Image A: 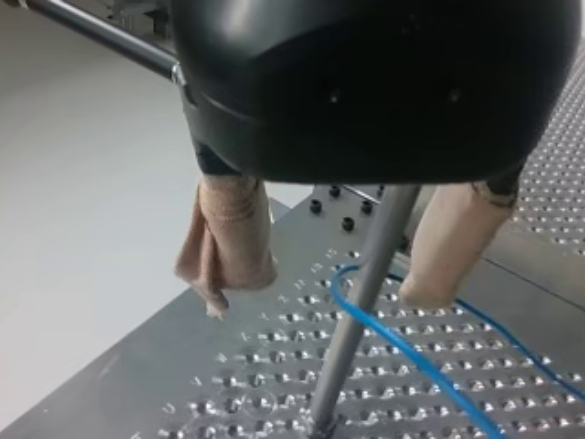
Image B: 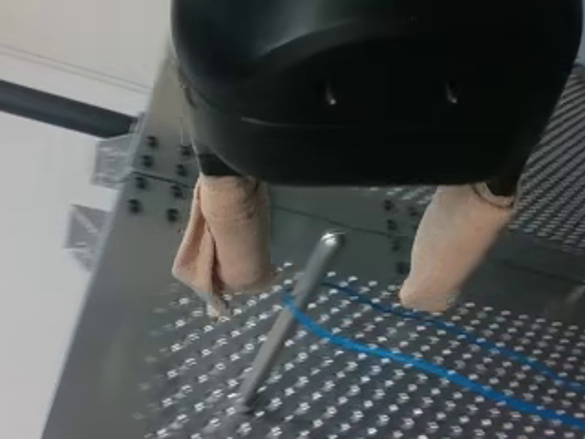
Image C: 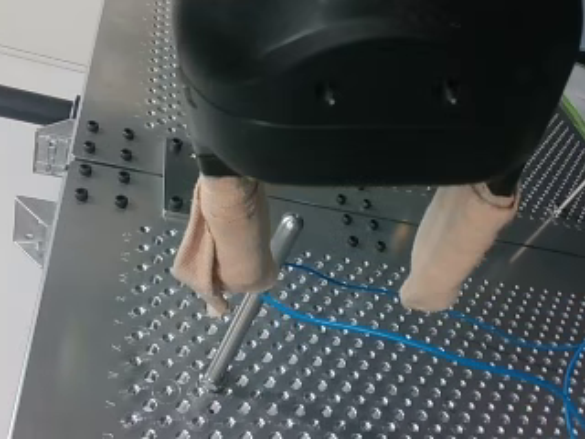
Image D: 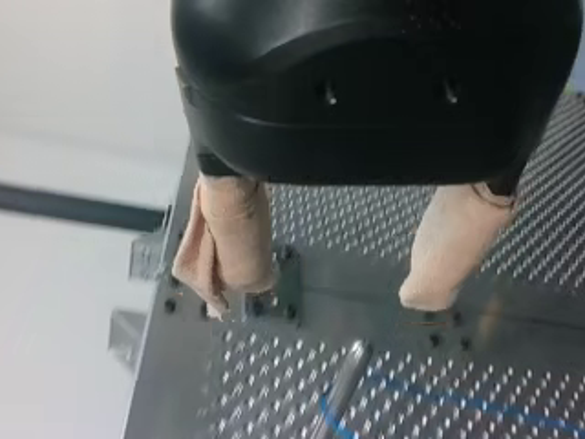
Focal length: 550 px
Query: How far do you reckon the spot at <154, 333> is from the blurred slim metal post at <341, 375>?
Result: It comes to 0.7 feet.
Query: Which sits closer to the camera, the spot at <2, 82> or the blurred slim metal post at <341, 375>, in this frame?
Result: The blurred slim metal post at <341, 375> is closer.
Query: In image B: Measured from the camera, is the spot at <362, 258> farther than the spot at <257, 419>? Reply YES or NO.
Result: YES.
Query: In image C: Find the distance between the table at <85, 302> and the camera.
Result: Close to 1.3 feet.
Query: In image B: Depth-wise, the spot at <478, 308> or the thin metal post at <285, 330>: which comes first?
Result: I'd say the thin metal post at <285, 330>.
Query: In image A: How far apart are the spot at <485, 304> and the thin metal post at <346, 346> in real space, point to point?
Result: It comes to 0.6 feet.
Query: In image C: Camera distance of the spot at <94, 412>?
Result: The camera is 1.1 feet from the spot at <94, 412>.
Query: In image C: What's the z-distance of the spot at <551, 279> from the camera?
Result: 2.0 feet or so.
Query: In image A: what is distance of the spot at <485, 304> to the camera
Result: Approximately 1.2 feet.
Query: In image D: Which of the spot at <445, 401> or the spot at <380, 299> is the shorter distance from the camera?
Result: Going with the spot at <445, 401>.
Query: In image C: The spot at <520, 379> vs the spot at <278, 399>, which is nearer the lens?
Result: The spot at <278, 399> is the nearer one.
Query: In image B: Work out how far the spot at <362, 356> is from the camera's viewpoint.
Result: Estimated at 1.4 feet.
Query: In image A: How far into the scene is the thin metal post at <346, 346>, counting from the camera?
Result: About 0.8 feet.
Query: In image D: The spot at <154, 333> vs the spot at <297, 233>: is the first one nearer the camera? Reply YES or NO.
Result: YES.
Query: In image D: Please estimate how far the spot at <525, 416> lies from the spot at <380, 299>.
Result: approx 0.5 feet
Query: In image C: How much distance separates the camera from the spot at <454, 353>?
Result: It's about 1.5 feet away.
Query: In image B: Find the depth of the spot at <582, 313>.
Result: 1.8 feet, roughly.
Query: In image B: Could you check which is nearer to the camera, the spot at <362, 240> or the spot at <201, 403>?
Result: The spot at <201, 403>, I think.
